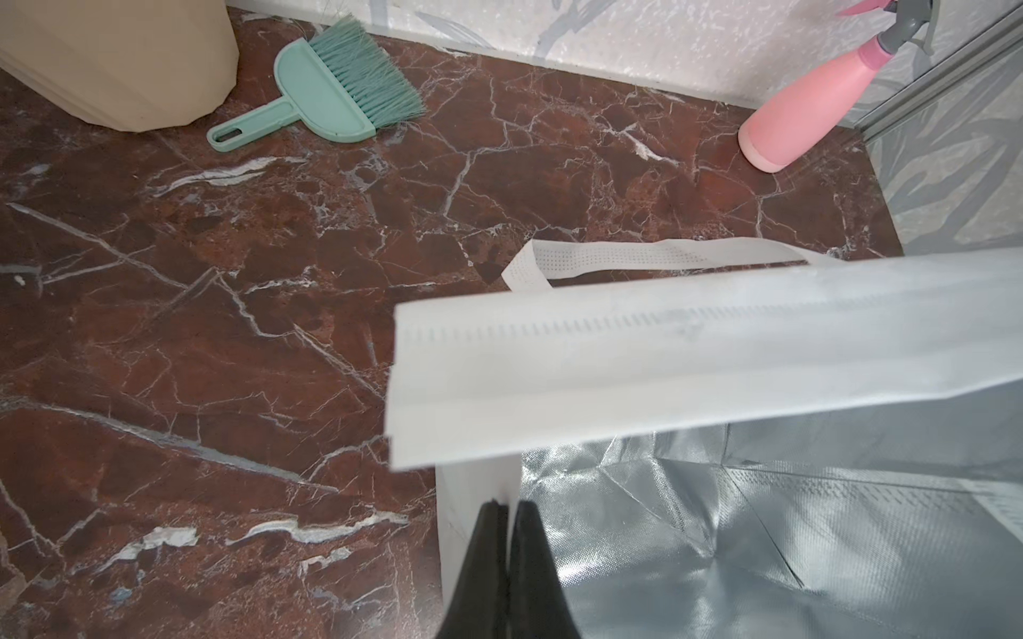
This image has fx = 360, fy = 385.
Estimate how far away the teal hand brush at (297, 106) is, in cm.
35.1
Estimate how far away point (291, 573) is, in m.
0.262
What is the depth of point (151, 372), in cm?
27.3
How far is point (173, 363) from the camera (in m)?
0.279
